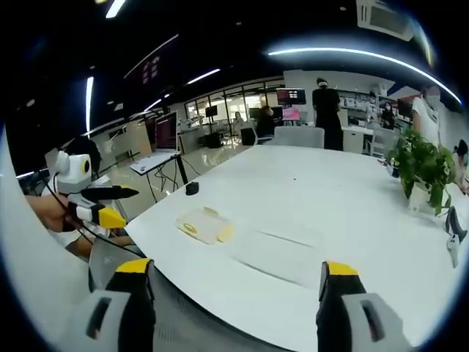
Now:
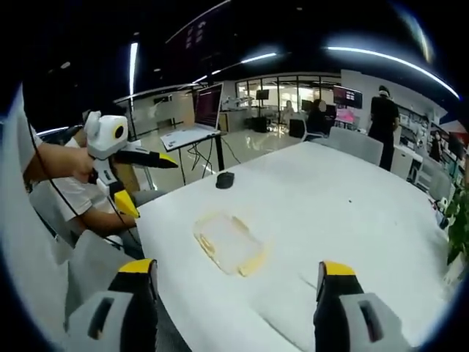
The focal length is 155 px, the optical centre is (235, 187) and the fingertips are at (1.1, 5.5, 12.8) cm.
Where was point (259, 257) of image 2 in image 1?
[229, 228]
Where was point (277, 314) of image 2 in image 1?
[252, 259]
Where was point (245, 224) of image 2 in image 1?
[214, 210]
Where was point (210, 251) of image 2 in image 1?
[193, 232]
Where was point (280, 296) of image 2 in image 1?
[251, 247]
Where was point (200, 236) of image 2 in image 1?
[183, 225]
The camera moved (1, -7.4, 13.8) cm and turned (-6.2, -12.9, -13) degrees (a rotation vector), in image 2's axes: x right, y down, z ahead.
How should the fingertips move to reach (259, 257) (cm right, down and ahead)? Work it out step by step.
Same point in image 1: (229, 228)
Lens distortion: too large to triangulate
Depth by eye ≈ 30.5 cm
Right of the camera ≈ 5.1 cm
Down from the camera ≈ 15.0 cm
Offset = (right, down, depth) - fingertips = (5.1, 15.0, 30.5) - (1.1, 5.5, 12.8) = (4.0, 9.5, 17.7) cm
Between the fingers? no
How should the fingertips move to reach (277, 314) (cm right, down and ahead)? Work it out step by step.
Same point in image 1: (252, 259)
Lens distortion: too large to triangulate
Depth by eye ≈ 19.2 cm
Right of the camera ≈ 7.2 cm
Down from the camera ≈ 21.9 cm
Offset = (right, down, depth) - fingertips = (7.2, 21.9, 19.2) - (1.1, 5.5, 12.8) = (6.1, 16.4, 6.4) cm
Between the fingers? no
